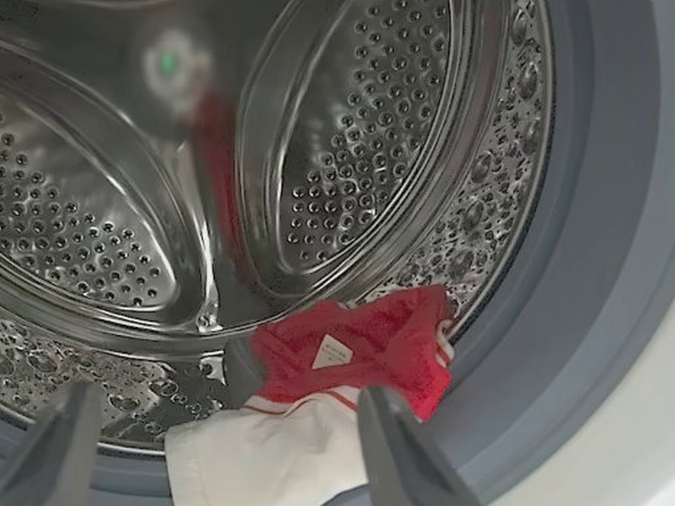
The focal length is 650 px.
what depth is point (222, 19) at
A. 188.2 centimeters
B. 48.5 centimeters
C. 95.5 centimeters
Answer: B
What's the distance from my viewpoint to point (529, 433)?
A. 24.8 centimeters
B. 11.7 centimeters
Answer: A
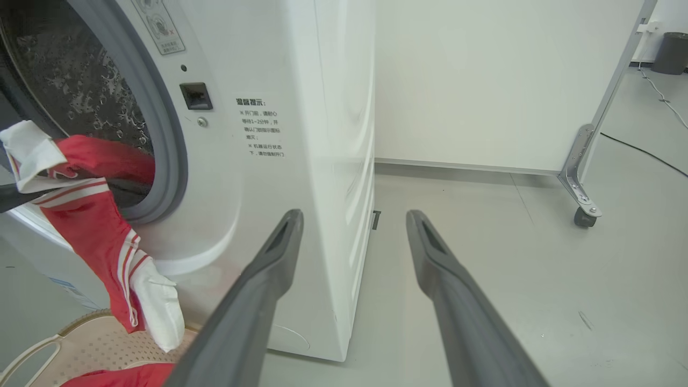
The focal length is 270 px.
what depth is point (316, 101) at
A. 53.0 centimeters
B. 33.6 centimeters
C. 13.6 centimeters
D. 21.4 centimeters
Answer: D
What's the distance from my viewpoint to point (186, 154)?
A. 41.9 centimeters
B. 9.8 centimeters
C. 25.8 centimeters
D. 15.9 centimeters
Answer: C
